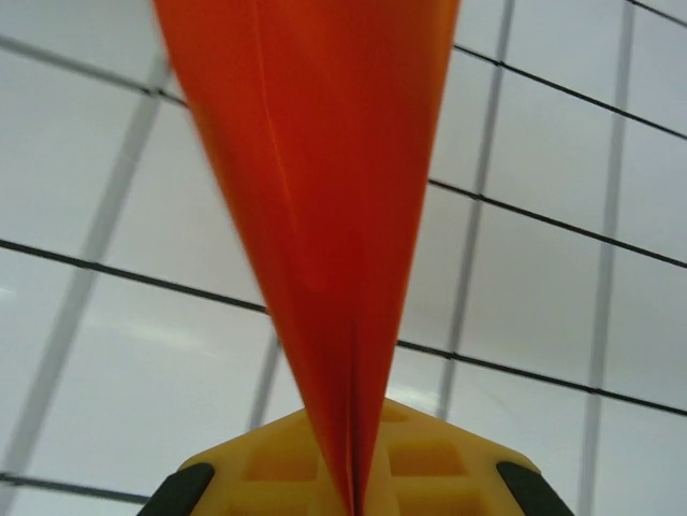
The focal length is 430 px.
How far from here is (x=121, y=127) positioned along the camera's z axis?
0.745 ft

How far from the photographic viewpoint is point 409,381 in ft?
0.780

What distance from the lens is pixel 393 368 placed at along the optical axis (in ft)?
0.778

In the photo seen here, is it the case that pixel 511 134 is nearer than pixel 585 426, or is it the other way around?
pixel 585 426

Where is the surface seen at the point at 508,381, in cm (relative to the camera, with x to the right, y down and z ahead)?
(9.8, 7.0, 25.1)

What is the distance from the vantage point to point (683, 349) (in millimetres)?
283

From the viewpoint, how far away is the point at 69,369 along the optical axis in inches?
7.95

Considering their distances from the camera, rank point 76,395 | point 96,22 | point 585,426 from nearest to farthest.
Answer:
1. point 76,395
2. point 96,22
3. point 585,426

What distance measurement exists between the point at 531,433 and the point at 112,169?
0.915 feet

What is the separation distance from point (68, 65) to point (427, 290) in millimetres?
235

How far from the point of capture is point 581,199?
0.938 feet

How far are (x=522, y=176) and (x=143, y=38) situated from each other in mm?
245

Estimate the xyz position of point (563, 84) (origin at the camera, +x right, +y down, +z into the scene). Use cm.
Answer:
(15.7, -12.7, 29.9)

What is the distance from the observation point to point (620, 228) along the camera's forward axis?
28.9 cm

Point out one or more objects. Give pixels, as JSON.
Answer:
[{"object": "orange paper", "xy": [323, 161]}]

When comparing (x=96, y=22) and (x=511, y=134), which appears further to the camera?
(x=511, y=134)

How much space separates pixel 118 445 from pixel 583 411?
26.2cm

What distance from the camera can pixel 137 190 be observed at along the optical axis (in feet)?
0.733
